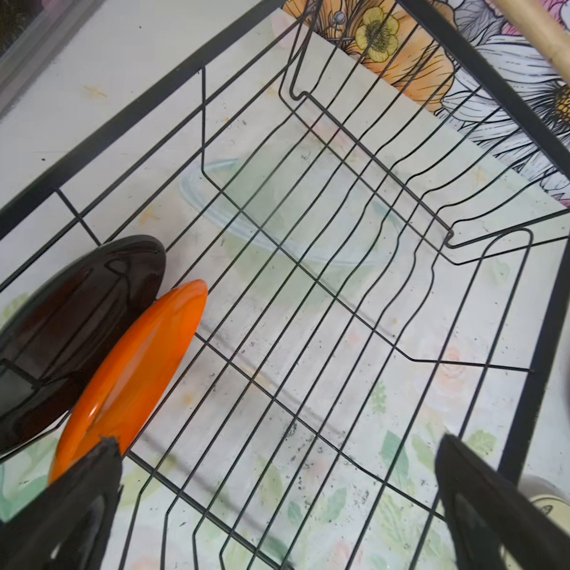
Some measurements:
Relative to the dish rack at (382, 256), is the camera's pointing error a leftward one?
Yes
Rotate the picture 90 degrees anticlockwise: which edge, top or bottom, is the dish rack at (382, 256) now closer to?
Top
